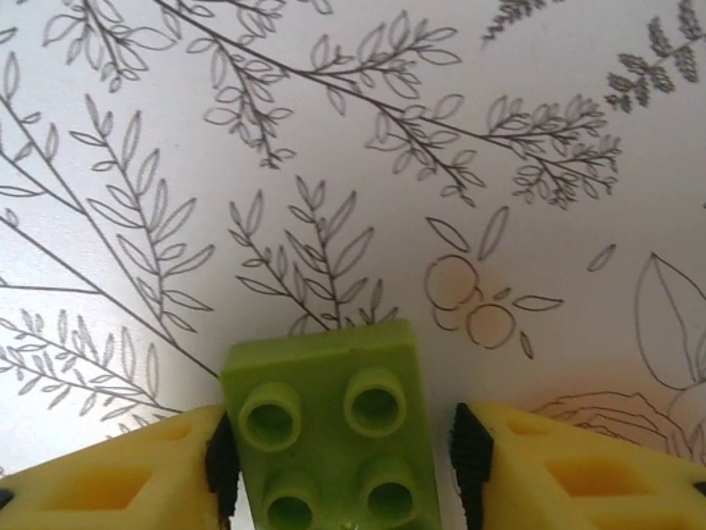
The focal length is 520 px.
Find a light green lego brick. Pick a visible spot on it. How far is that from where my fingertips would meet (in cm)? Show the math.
Where the fingertips would meet: at (350, 429), depth ≈ 9.3 cm
Light green lego brick: at (327, 427), depth ≈ 8.3 cm
Ahead = object depth - fingertip depth = 8.3 - 9.3 = -1.0 cm
Right of the fingertips ≈ -0.4 cm
Down from the fingertips ≈ -0.4 cm
Distance = √(ahead² + right² + down²) = √((-1.0)² + (-0.4)² + (-0.4)²) = 1.1 cm
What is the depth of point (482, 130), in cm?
8.3
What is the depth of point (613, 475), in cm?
6.8
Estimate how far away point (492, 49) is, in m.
0.080
